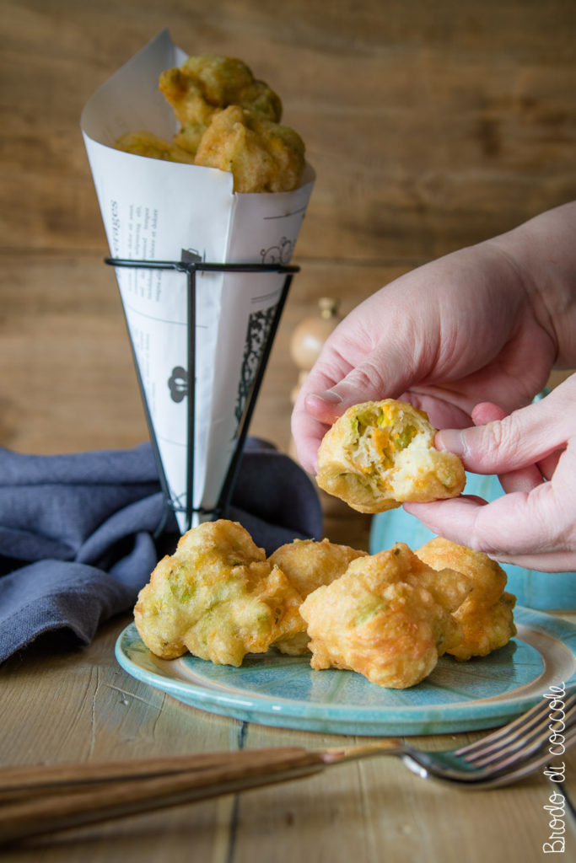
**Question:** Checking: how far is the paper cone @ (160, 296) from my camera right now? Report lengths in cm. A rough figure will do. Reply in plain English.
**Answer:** Relative to the camera, the paper cone @ (160, 296) sits at a depth of 58 centimeters.

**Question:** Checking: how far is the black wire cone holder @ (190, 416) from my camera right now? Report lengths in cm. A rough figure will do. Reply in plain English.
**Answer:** Relative to the camera, the black wire cone holder @ (190, 416) sits at a depth of 59 centimeters.

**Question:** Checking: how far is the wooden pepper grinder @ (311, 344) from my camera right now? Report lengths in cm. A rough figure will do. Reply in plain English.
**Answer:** Relative to the camera, the wooden pepper grinder @ (311, 344) sits at a depth of 74 centimeters.

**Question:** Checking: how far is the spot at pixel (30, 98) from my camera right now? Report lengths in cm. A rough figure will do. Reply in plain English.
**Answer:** Relative to the camera, the spot at pixel (30, 98) sits at a depth of 89 centimeters.

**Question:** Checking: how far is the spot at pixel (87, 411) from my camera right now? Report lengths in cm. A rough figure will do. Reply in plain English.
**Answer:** Relative to the camera, the spot at pixel (87, 411) sits at a depth of 96 centimeters.

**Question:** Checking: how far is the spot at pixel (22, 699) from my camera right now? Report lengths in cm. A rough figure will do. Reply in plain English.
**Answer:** Relative to the camera, the spot at pixel (22, 699) sits at a depth of 48 centimeters.

